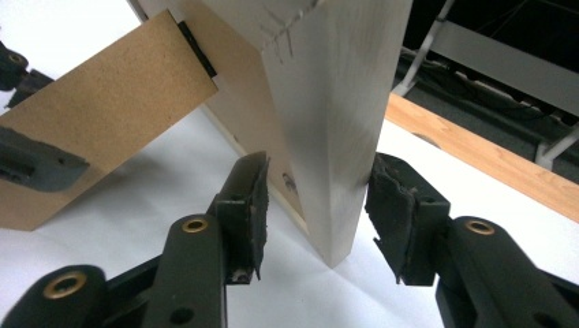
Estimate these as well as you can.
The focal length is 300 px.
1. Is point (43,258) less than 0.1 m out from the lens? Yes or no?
no
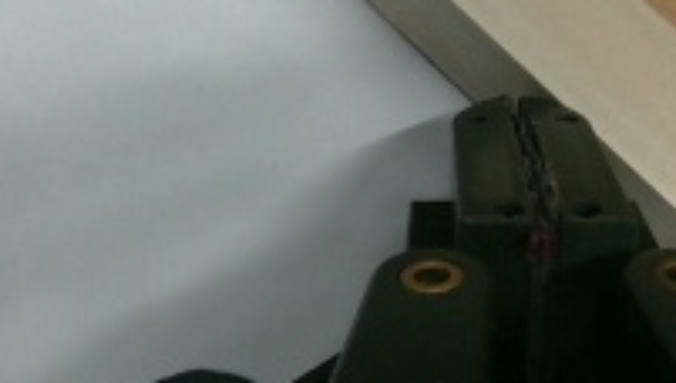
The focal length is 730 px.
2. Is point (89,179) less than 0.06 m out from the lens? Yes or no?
no
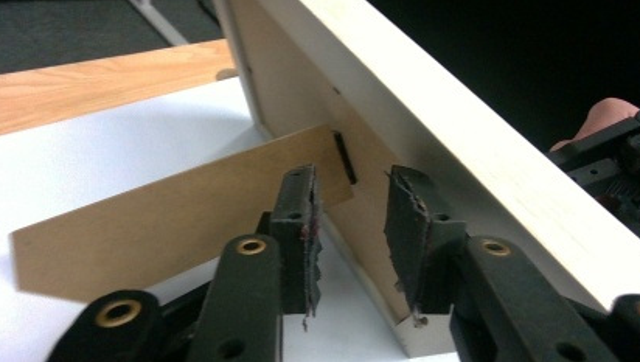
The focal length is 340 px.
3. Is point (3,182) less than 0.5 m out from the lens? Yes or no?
yes
